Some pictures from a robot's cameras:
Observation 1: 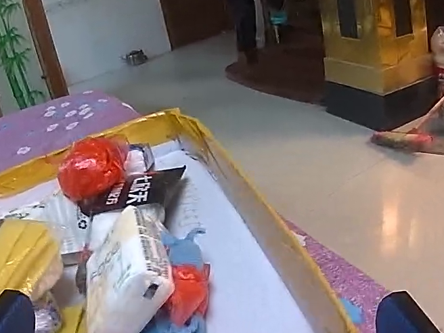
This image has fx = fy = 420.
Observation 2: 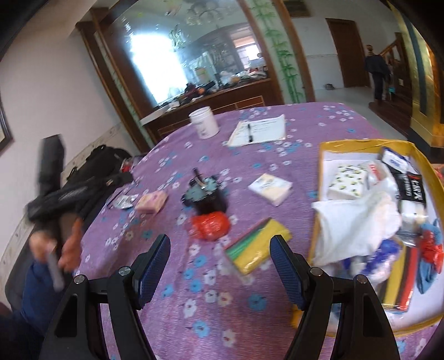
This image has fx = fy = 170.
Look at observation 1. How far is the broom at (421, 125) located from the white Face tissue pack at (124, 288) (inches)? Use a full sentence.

From the broom at (421, 125) to the white Face tissue pack at (124, 288) it is 77.7 in.

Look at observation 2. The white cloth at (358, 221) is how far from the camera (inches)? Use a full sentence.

Measured from the camera, the white cloth at (358, 221) is 5.6 in away.

